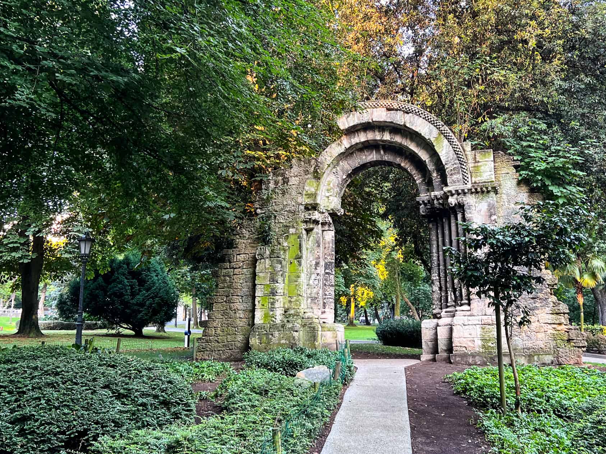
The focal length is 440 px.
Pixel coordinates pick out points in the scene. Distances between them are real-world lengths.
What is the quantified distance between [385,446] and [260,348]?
6000 millimetres

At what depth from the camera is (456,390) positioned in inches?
271

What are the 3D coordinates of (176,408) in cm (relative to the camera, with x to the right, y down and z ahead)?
(-140, 200, 481)

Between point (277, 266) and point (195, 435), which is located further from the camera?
point (277, 266)

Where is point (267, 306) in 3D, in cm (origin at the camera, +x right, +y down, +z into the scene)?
(-85, 192, 1046)

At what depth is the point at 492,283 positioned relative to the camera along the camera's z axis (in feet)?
18.4

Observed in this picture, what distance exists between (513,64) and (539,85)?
51.5 inches

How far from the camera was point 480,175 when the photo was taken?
9.86 m

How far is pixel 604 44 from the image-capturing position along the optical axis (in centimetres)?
1187

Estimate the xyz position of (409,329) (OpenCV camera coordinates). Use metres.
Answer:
(4.25, 4.11, 17.61)

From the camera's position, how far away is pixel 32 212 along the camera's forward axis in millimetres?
8237

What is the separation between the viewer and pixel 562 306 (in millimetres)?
9121

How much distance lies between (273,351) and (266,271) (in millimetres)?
2172

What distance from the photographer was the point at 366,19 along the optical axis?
535 inches

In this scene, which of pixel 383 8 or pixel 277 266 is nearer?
pixel 277 266

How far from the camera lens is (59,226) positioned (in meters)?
14.3

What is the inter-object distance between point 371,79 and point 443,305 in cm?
650

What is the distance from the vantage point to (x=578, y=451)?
4.12 m

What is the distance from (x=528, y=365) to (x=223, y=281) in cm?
711

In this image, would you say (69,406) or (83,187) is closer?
(69,406)

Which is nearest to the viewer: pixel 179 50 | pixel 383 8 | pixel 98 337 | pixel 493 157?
pixel 179 50

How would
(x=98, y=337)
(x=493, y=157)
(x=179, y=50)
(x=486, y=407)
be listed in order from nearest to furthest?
(x=179, y=50) → (x=486, y=407) → (x=493, y=157) → (x=98, y=337)

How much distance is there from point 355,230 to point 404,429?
999cm
